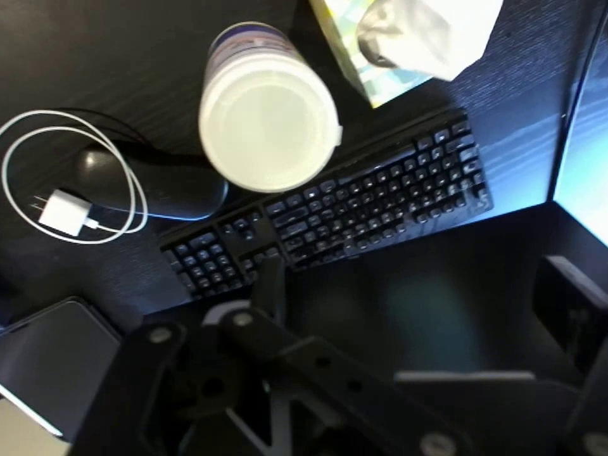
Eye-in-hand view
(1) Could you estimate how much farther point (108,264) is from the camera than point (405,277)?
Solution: 0.083 metres.
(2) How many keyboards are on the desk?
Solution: There is one keyboard.
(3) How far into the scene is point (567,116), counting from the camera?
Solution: 0.622 metres.
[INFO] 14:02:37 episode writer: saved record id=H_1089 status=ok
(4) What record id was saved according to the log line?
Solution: The saved record id is H_1089.
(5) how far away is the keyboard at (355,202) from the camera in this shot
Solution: 0.590 metres.
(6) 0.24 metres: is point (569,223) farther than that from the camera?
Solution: Yes.
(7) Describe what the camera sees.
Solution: The view looks down on a dark desk with a black keyboard, a black mouse, a white charger with its cable, and a tub with a pale round lid. A tissue box sits near the top, and a dark tablet-like device lies at the lower left. Black gripper parts fill much of the bottom edge, and a lit screen shows at the right.
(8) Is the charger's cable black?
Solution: No, the charger's cable is white.
